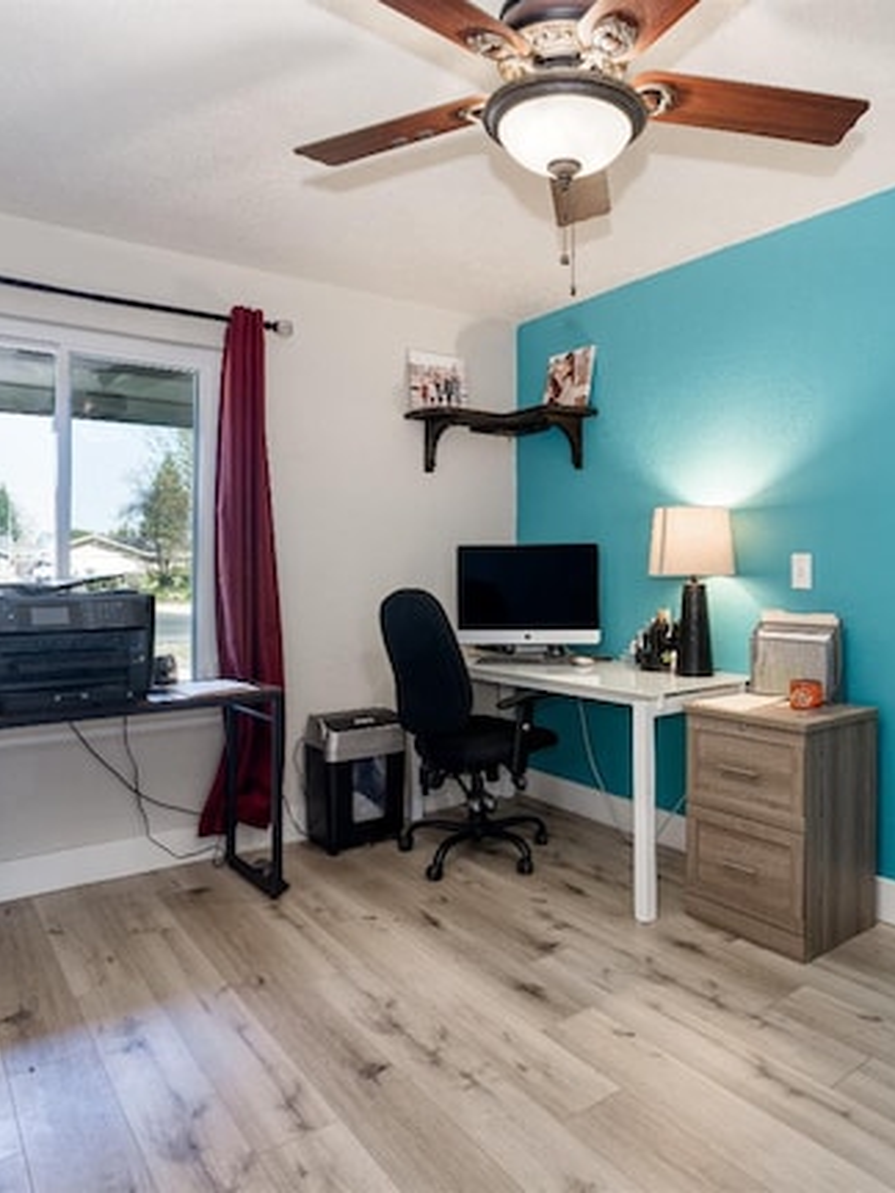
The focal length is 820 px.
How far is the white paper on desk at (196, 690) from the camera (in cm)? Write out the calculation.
Opposite edges: (148, 694), (260, 687)
Actual span ≈ 40.1 cm
Apparent span = √((260 - 148)² + (694 - 687)²) = 112 px
Depth = focal length · actual span / apparent span = 820 · 40.1 / 112 = 293.6 cm
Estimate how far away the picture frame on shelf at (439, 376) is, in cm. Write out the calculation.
Opposite edges: (406, 379), (465, 379)
Actual span ≈ 28.7 cm
Apparent span = 465 - 406 = 59 px
Depth = focal length · actual span / apparent span = 820 · 28.7 / 59 = 398.9 cm
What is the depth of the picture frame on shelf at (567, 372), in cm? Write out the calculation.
Opposite edges: (579, 346), (579, 407)
Actual span ≈ 29.3 cm
Apparent span = 407 - 346 = 61 px
Depth = focal length · actual span / apparent span = 820 · 29.3 / 61 = 393.9 cm
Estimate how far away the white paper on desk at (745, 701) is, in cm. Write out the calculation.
Opposite edges: (689, 705), (789, 705)
Actual span ≈ 33.9 cm
Apparent span = 789 - 689 = 100 px
Depth = focal length · actual span / apparent span = 820 · 33.9 / 100 = 278.0 cm
